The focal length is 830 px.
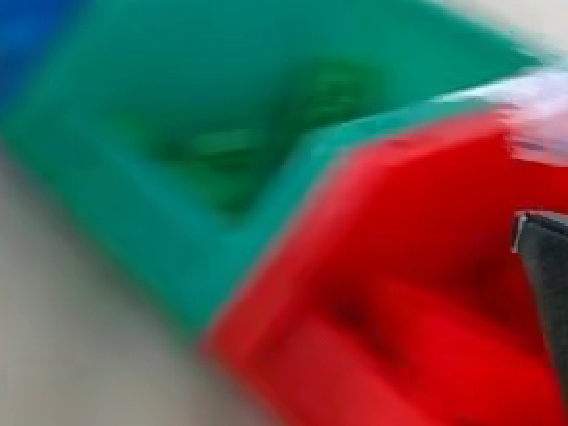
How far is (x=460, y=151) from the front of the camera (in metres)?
0.236

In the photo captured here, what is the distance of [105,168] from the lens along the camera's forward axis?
0.825 ft

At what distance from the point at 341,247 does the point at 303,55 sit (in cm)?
15.8

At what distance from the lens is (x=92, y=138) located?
0.256 meters

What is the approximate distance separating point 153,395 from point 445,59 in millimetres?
178

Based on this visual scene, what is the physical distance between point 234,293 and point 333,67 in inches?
6.59

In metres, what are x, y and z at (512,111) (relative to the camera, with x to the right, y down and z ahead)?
(0.068, -0.031, 0.255)

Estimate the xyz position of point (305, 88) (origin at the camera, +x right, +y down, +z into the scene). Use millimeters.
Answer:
(9, -53, 355)

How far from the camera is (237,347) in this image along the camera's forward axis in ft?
0.701

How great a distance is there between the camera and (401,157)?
21.9cm

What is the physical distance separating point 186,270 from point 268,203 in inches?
1.19

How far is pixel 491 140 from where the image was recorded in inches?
9.65

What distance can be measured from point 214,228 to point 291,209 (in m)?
0.024

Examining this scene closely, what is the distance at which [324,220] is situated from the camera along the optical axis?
8.41 inches

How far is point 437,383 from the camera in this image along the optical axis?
0.669 feet

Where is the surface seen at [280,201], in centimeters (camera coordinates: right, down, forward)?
(-0.1, -0.3, 22.0)

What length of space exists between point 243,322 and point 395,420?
45 millimetres

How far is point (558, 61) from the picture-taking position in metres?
0.303
